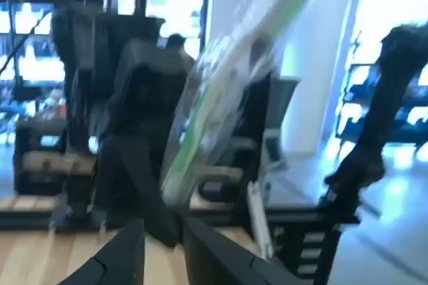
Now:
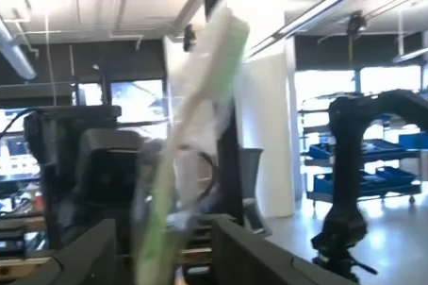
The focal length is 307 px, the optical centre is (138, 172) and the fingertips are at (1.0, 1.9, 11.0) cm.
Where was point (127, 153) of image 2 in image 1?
[166, 69]
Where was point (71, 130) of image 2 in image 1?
[112, 37]
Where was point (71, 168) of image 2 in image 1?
[109, 77]
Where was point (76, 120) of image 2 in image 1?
[118, 27]
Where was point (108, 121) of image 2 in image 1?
[150, 33]
